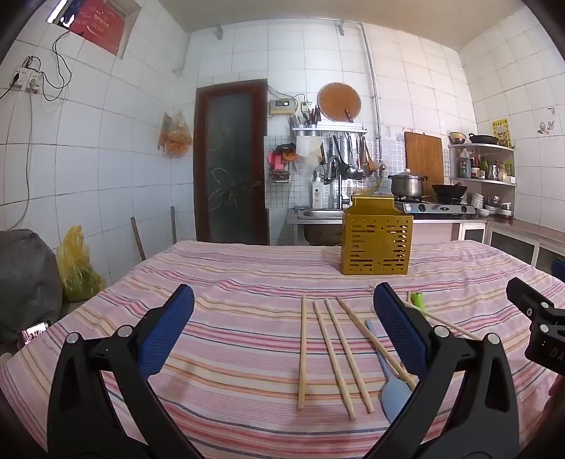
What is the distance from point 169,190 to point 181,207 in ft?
0.630

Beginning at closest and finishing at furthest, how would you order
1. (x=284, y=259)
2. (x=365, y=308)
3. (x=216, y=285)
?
(x=365, y=308)
(x=216, y=285)
(x=284, y=259)

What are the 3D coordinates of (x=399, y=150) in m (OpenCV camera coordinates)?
(0.999, -0.639, 1.602)

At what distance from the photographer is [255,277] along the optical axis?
422 mm

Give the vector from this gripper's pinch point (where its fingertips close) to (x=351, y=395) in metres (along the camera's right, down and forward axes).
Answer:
(0.065, 0.125, 0.019)

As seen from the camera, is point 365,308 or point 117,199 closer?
point 365,308

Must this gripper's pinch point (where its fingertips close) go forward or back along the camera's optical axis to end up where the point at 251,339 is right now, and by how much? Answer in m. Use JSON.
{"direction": "forward", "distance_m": 0.112}

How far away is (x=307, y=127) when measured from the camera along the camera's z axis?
5.061 ft

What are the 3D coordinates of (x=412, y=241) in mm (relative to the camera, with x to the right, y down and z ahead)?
(819, 104, 1194)

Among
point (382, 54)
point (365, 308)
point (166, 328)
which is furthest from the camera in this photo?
point (382, 54)

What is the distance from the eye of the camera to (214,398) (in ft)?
0.485

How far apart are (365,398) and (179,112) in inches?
86.00

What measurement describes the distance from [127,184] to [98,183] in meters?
0.278

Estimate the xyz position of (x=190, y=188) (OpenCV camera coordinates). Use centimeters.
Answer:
(-81.6, -31.9, 178.8)

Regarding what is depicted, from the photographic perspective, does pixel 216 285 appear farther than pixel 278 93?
No

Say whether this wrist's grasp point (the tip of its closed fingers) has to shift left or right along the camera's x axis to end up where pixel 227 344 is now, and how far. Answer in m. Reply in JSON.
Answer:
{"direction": "left", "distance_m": 0.066}

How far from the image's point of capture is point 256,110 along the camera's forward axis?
162.9 centimetres

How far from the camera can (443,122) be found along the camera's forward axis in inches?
59.79

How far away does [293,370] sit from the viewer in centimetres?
19.0

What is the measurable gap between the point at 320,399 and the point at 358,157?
5.551ft

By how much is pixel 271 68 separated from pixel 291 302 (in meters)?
1.925

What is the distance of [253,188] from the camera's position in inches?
69.25

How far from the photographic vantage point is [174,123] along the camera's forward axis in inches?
62.97

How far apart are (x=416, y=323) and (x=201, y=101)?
2101mm

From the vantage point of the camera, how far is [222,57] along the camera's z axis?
1.542 meters

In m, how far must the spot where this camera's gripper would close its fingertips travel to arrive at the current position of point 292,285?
0.273

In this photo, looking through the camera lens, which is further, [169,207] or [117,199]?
[169,207]
